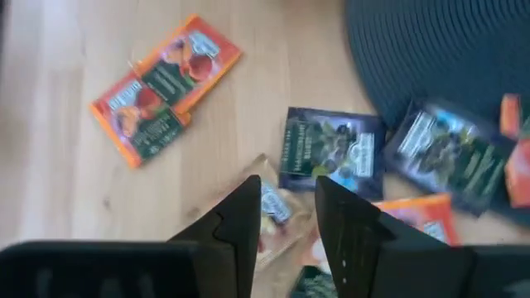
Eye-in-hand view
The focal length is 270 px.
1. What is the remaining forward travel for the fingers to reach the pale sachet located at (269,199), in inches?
3.1 in.
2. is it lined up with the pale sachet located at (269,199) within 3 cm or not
No.
